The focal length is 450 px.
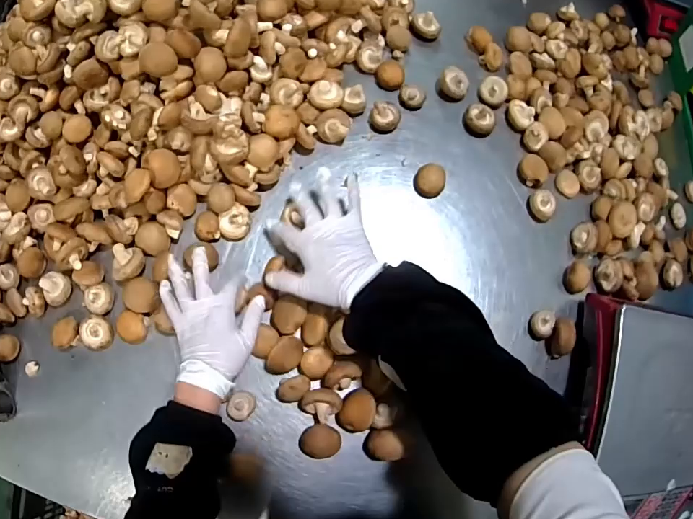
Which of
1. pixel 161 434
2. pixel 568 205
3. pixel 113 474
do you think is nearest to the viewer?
pixel 161 434

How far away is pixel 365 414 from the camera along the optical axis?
46.0 cm

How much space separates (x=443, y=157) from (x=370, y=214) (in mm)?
130

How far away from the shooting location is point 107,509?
0.440m

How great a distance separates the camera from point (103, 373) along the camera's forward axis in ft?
1.610

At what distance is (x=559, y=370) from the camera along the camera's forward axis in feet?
1.770

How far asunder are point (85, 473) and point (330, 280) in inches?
15.44

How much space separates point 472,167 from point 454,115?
7.8cm

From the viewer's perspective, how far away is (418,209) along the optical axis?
561mm

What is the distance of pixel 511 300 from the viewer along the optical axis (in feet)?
1.780

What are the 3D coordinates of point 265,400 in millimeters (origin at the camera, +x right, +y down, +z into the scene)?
(-86, 166, 499)

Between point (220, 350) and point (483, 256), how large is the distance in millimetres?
337

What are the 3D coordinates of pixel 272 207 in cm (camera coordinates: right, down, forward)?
(-9.4, -6.6, 55.3)

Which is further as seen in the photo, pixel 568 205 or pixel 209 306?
pixel 568 205

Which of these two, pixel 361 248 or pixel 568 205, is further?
pixel 568 205

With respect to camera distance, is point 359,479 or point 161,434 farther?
point 359,479

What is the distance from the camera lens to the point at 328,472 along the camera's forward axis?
0.487 metres

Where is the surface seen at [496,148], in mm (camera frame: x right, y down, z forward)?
(218, -144, 587)

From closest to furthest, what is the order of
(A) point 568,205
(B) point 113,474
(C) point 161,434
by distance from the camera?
(C) point 161,434, (B) point 113,474, (A) point 568,205

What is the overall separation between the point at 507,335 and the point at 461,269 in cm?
10.5

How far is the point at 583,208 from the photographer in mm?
591

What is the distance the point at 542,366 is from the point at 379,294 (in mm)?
289

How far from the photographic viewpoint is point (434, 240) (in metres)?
0.555
